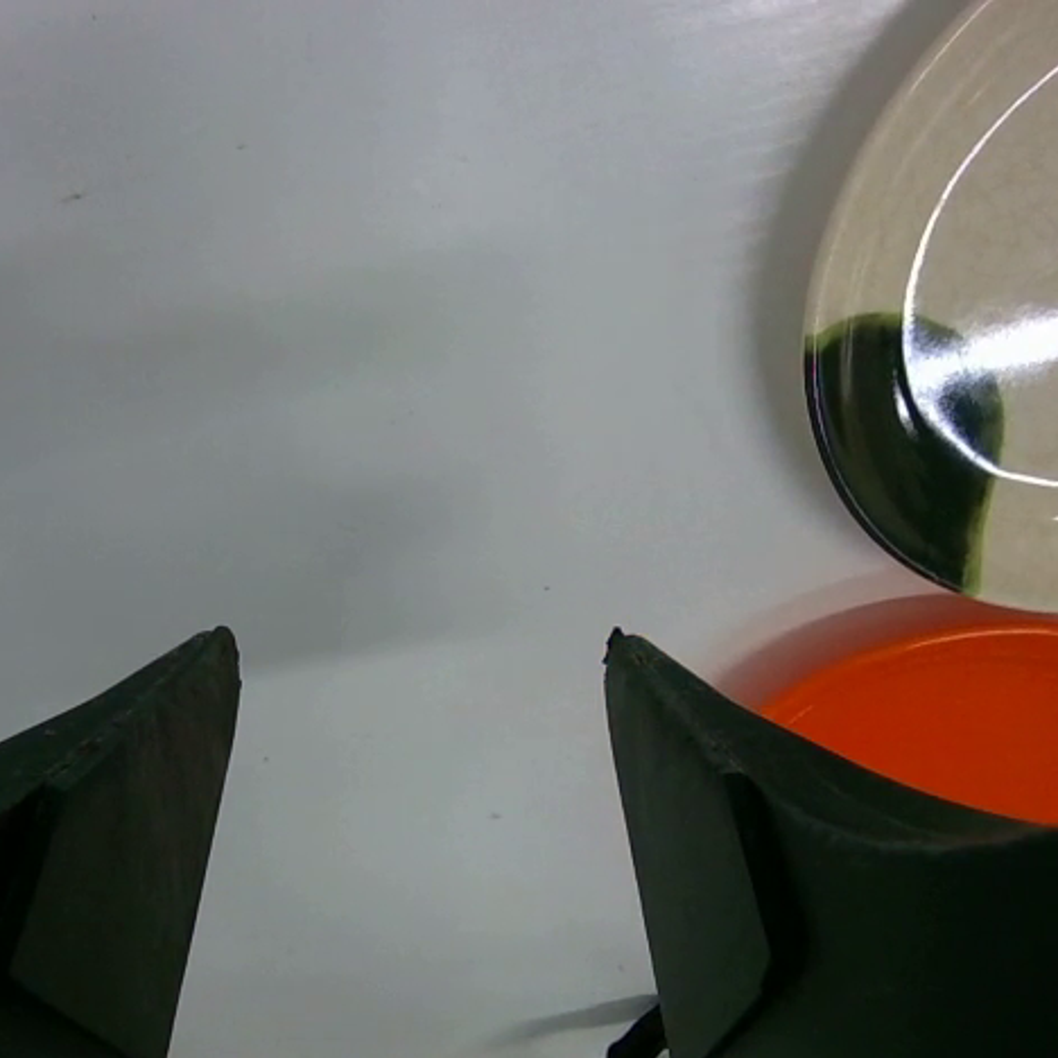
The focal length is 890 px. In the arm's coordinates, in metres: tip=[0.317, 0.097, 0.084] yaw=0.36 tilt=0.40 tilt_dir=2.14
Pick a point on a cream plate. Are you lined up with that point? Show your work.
Cream plate: pixel (1004, 340)
Going straight down, the gripper lands at: (456, 474)
Offset right in the image ≈ 0.120 m
Offset up in the image ≈ 0.036 m
Image right, in the arm's axes = (cos(yaw), sin(yaw)) = (cos(0.36), sin(0.36)) = (0.936, 0.352)
Image up, in the arm's axes = (-sin(yaw), cos(yaw)) = (-0.352, 0.936)
Move = offset right · image right + offset up · image up = 0.120 · (0.936, 0.352) + 0.036 · (-0.352, 0.936) = (0.100, 0.076) m
Goal = tip + move = (0.317, 0.097) + (0.100, 0.076) = (0.417, 0.173) m
Length of the move = √(0.100² + 0.076²) = 0.126 m
Lined up (within 0.02 m)? 0.126 ≥ 0.02, so no
